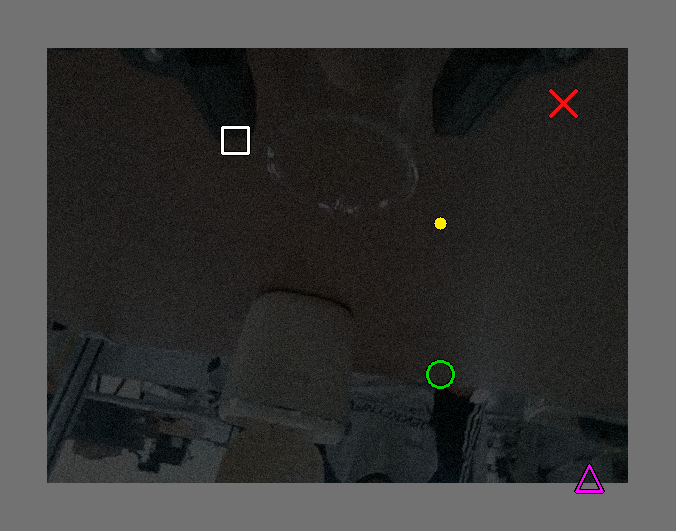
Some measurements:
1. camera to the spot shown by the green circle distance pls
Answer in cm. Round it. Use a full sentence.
The photo places the spot shown by the green circle at a depth of 65 centimeters.
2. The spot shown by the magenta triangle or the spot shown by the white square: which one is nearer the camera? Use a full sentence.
Looking at the spot shown by the magenta triangle and the spot shown by the white square, what sits nearer the lens is the spot shown by the white square.
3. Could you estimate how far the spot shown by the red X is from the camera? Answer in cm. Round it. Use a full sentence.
The distance from the camera to the spot shown by the red X is 20 centimeters.
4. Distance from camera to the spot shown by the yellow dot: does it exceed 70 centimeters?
no
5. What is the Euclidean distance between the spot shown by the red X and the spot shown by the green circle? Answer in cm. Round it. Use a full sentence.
The distance separating the spot shown by the red X and the spot shown by the green circle is roughly 51 centimeters.
